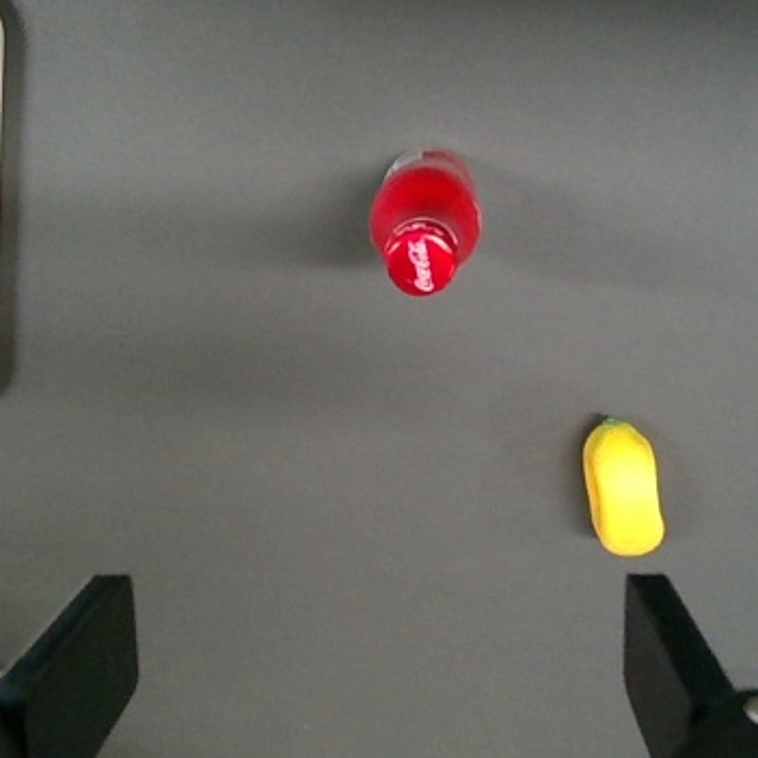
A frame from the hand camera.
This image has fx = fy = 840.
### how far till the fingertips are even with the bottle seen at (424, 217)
18.5 cm

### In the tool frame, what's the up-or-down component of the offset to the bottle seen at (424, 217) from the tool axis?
Up 6.5 cm

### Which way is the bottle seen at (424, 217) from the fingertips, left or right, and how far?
Right 1.0 cm

